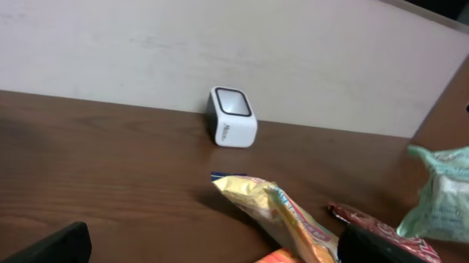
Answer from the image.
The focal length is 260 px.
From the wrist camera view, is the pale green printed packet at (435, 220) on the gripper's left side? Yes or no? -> no
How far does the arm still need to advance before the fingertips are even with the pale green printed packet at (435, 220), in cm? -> 7.5 centimetres more.
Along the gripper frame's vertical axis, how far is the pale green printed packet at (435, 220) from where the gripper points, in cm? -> Move the gripper 6.1 centimetres down.
